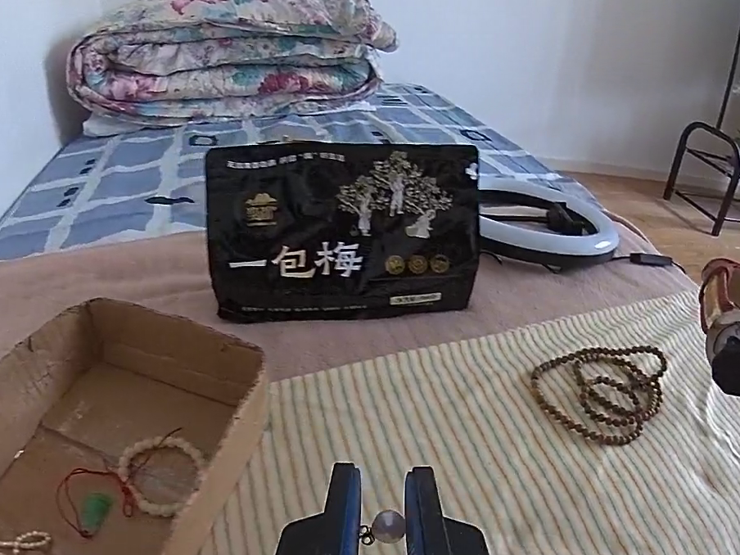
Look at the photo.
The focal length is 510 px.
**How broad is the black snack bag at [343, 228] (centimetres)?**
15.2

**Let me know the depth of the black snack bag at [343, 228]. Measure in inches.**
16.6

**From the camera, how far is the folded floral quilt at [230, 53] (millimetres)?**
932

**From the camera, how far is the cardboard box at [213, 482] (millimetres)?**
254

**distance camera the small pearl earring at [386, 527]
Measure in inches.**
5.0

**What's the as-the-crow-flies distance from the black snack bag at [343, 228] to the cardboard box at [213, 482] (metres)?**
0.249

